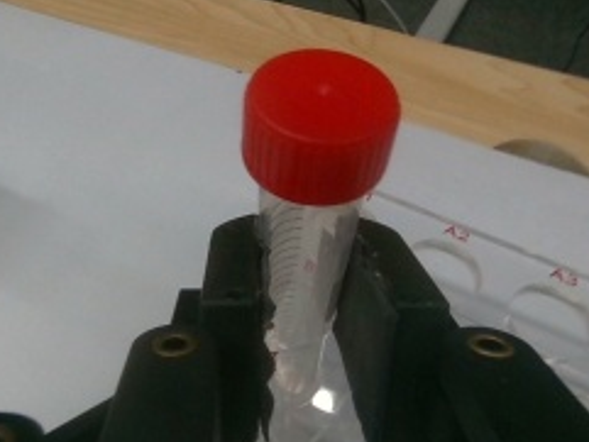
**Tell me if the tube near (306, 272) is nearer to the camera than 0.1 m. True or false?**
True.

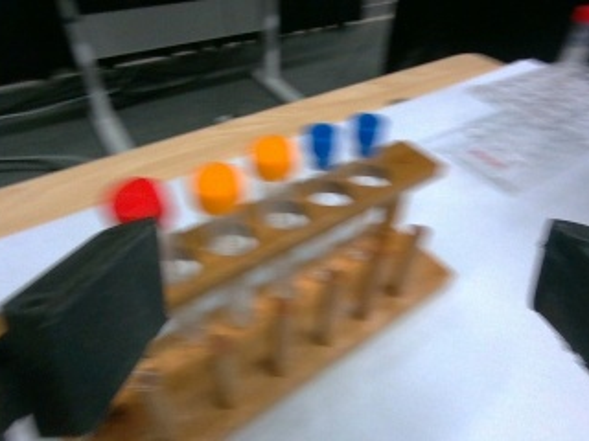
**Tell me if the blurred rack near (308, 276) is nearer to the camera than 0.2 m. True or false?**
False.

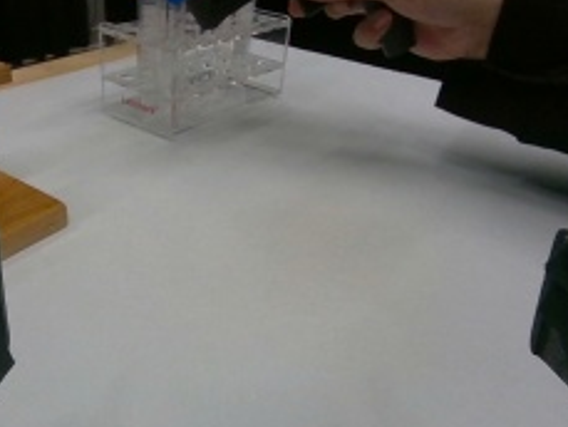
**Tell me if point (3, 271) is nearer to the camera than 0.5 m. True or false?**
True.

